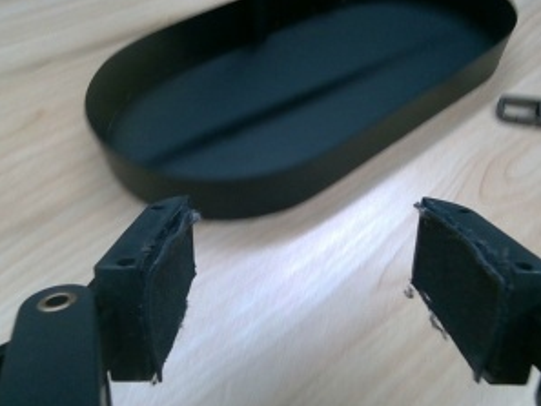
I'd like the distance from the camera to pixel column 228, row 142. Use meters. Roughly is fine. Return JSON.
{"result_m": 0.22}
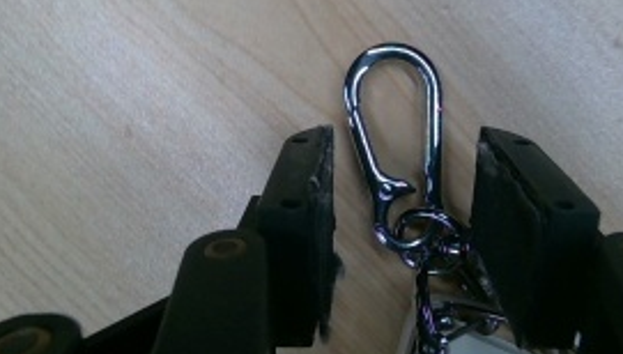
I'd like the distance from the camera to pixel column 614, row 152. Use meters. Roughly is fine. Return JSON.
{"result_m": 0.11}
